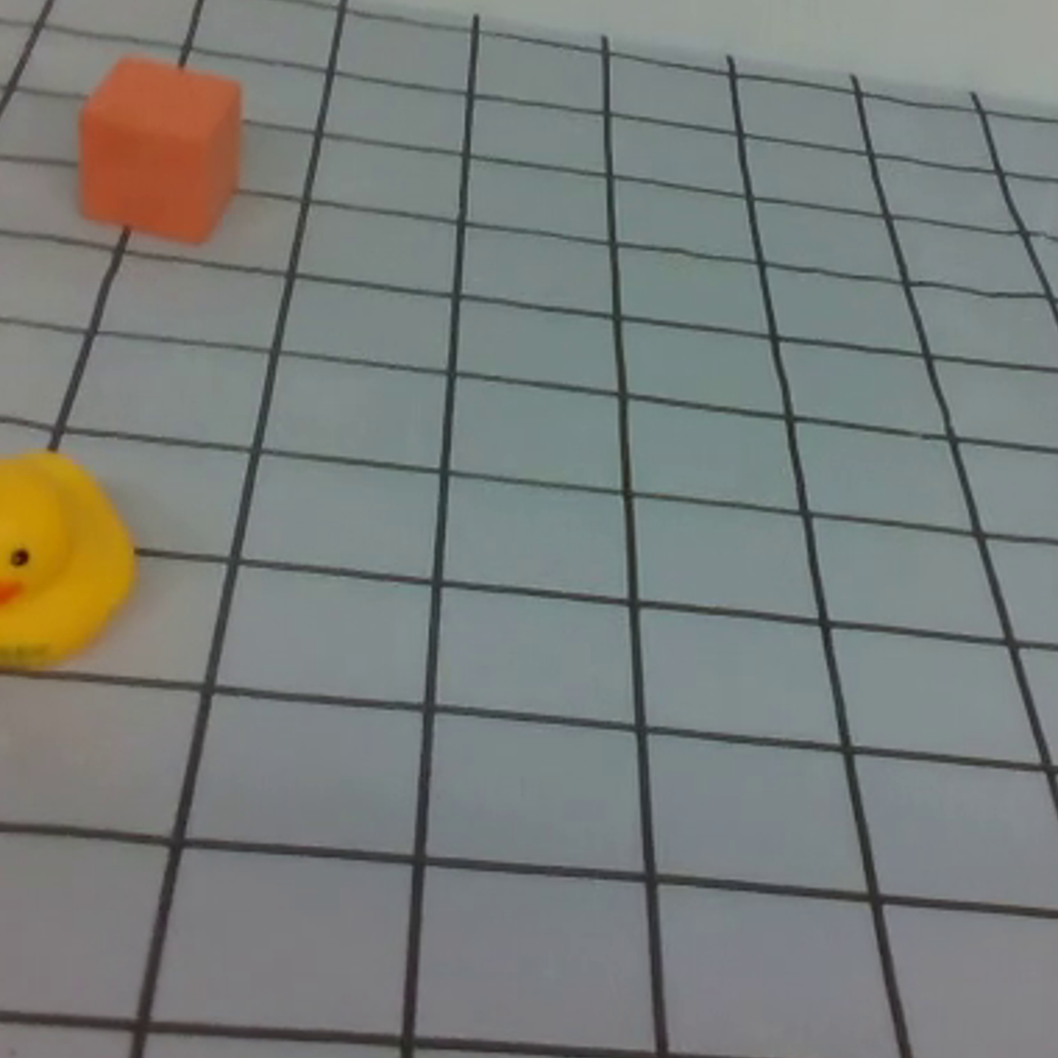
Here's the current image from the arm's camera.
Should a person facing the camera turn right to look at the yellow duck? Answer: yes
To drag a selection box from the center of the yellow duck to the center of the orange block at column 157, row 126 in top-origin pixel coordinates, would the y displacement be positive or negative? Answer: negative
If you stood opposite the camera facing the lens, which side is the yellow duck on, left or right? Answer: right
